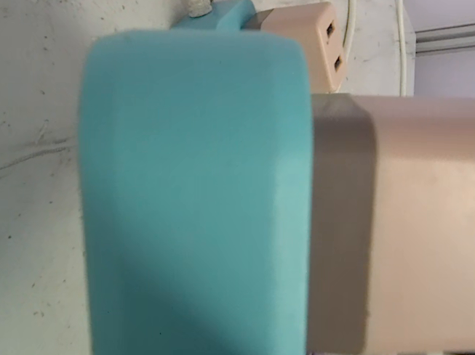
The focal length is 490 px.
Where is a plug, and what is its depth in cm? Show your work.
Pixel: (307, 25)
Opposite edges: (281, 8), (346, 71)
Apparent size = √((346 − 281)² + (71 − 8)²) = 91 px
Actual size ≈ 4.6 cm
Depth = focal length × actual size ÷ apparent size = 490 × 4.6 ÷ 91 = 24.8 cm
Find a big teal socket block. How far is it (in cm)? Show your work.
Pixel: (196, 131)
Opposite edges: (89, 293), (307, 293)
Apparent size = 307 − 89 = 218 px
Actual size ≈ 3.0 cm
Depth = focal length × actual size ÷ apparent size = 490 × 3.0 ÷ 218 = 6.7 cm
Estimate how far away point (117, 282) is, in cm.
6.5
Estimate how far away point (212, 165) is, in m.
0.063
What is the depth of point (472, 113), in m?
0.086
